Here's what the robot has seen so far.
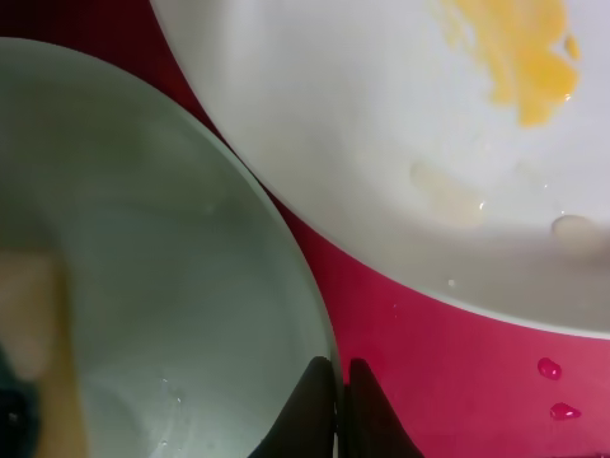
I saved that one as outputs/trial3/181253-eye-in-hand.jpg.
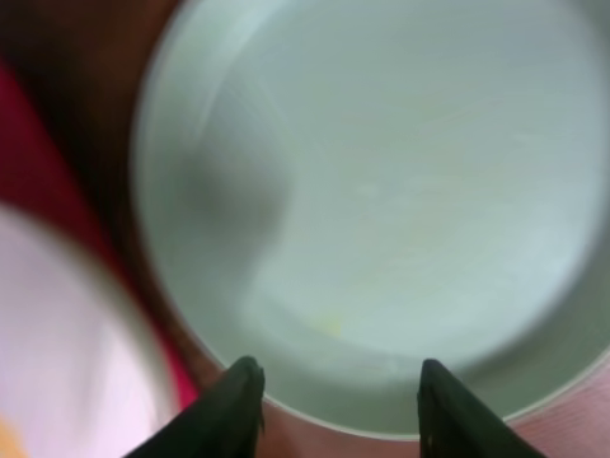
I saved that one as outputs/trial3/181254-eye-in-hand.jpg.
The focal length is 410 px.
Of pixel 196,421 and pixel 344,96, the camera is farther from pixel 344,96.
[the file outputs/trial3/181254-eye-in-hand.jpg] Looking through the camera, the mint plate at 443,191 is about 15.4 cm away.
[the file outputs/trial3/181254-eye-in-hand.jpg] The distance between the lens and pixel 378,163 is 15.7 cm.
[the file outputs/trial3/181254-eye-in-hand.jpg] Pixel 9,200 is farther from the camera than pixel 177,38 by 4.0 cm.
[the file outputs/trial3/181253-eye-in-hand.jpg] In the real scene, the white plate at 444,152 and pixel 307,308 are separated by 5.3 cm, point to point.
